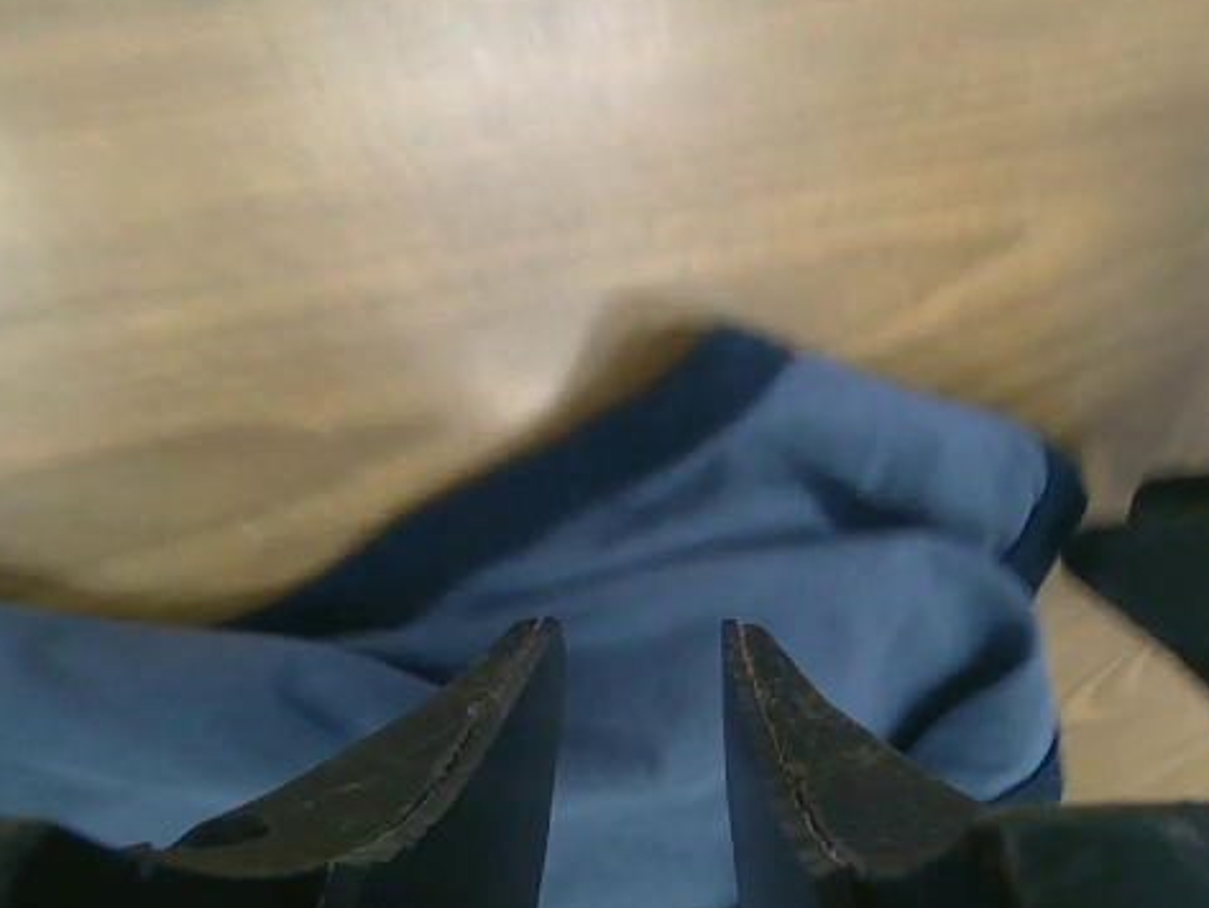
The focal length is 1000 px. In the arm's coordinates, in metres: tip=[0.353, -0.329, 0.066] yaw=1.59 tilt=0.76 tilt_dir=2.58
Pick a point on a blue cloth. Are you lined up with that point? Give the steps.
Blue cloth: pixel (834, 507)
Going straight down, the gripper lands at: (545, 563)
Error right in the image ≈ 0.062 m
Error up in the image ≈ 0.004 m
Image right, in the arm's axes = (cos(yaw), sin(yaw)) = (cos(1.59), sin(1.59)) = (-0.019, 1.000)
Image up, in the arm's axes = (-sin(yaw), cos(yaw)) = (-1.000, -0.019)
Move = error right × image right + error up × image up = 0.062 × (-0.019, 1.000) + 0.004 × (-1.000, -0.019) = (-0.005, 0.062) m
New position = tip + move = (0.353, -0.329) + (-0.005, 0.062) = (0.348, -0.267) m
Distance to move = √((-0.005)² + 0.062²) = 0.062 m
Lined up (within 0.02 m)? 0.062 ≥ 0.02, so no
